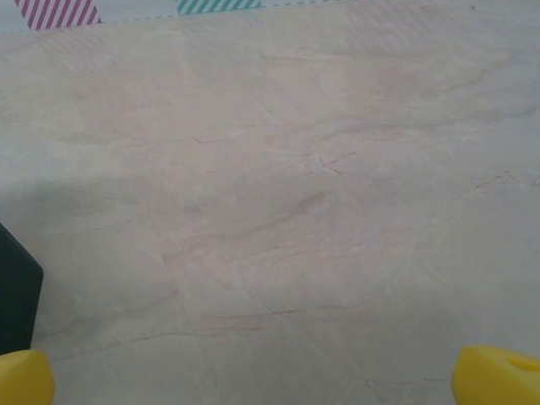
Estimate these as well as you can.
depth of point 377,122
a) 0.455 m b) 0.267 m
b) 0.267 m
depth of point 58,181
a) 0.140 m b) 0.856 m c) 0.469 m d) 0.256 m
d) 0.256 m
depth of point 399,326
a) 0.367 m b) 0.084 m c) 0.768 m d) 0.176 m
d) 0.176 m
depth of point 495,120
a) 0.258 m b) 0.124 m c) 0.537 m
a) 0.258 m
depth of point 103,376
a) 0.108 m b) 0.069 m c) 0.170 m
c) 0.170 m
